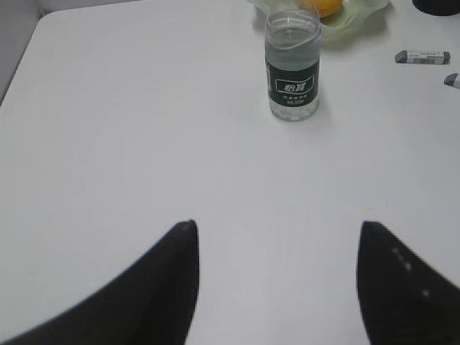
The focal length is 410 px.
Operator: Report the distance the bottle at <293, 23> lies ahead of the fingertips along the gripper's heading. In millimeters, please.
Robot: 313 mm.
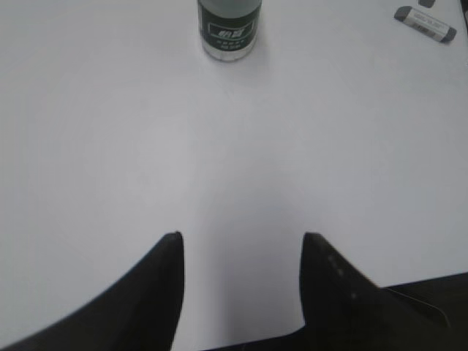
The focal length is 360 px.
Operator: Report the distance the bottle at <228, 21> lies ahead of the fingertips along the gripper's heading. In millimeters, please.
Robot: 235 mm.
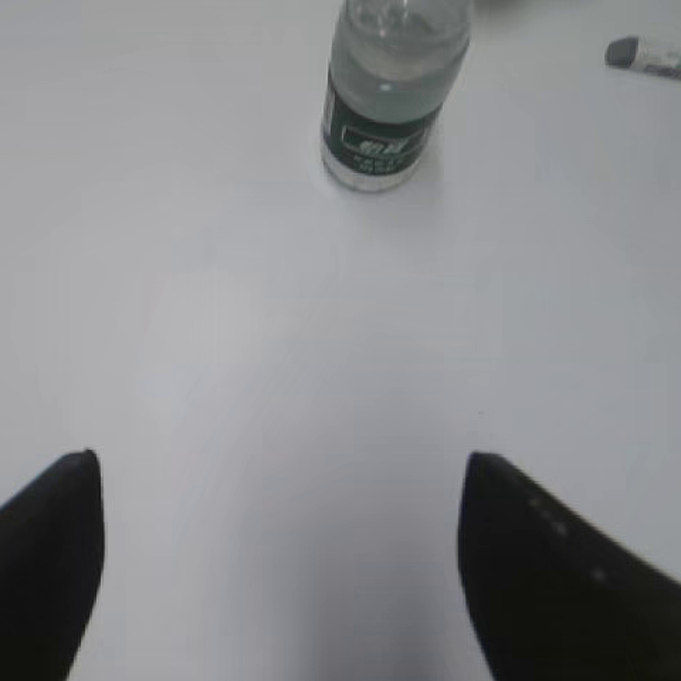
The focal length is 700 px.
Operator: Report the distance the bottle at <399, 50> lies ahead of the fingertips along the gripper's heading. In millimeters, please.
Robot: 216 mm.
